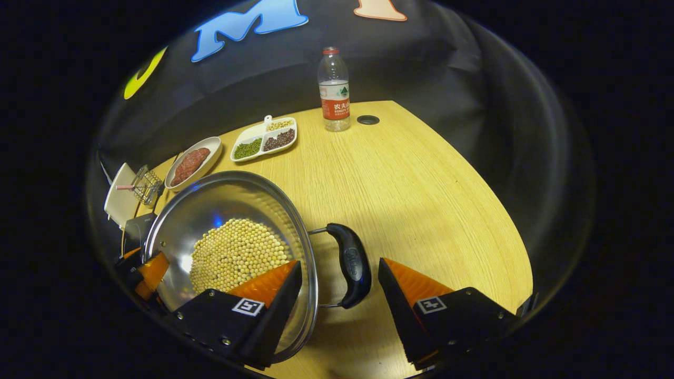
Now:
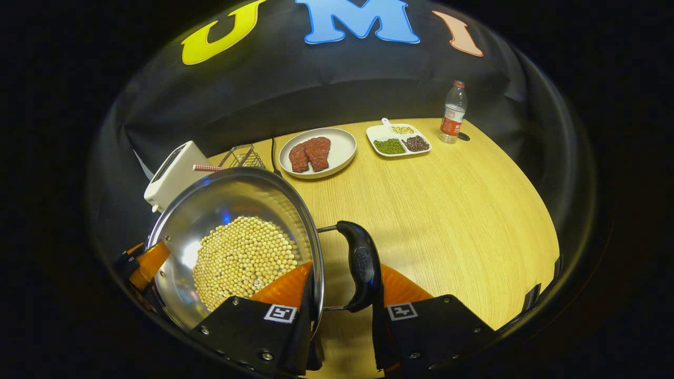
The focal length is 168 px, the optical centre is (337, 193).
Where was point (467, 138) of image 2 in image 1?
[376, 121]
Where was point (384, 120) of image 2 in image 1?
[267, 117]
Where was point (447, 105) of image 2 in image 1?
[319, 82]
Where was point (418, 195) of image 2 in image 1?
hidden
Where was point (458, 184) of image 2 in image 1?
[308, 190]
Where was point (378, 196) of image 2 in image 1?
hidden
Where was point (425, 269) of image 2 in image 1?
hidden
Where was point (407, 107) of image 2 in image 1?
[298, 98]
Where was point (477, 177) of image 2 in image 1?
[357, 175]
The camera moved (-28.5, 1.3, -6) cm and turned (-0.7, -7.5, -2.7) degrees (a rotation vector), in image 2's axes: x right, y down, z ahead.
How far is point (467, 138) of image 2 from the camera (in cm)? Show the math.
In image 1: (376, 121)
Lens distortion: too large to triangulate
Depth by eye ≈ 41.2 cm
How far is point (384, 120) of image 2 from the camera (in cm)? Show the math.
In image 1: (267, 117)
Lens distortion: too large to triangulate
Depth by eye ≈ 48.8 cm
